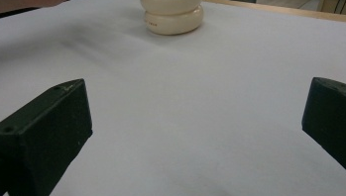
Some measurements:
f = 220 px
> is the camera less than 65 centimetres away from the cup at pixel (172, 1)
yes
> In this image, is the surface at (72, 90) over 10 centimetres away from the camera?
no
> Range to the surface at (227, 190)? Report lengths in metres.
0.140
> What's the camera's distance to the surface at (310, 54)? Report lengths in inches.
10.0
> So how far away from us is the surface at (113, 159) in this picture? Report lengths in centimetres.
17.0
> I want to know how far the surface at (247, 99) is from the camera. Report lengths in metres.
0.206
